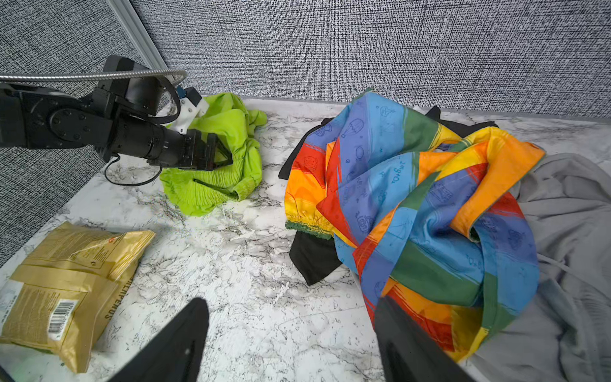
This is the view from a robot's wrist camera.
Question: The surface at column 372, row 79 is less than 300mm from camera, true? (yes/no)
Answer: no

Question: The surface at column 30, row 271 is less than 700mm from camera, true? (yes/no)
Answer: yes

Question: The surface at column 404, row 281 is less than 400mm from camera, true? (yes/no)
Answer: yes

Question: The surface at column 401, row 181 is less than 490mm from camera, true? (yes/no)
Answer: yes

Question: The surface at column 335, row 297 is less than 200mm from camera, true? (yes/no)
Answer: no

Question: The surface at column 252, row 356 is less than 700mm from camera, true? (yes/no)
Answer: yes

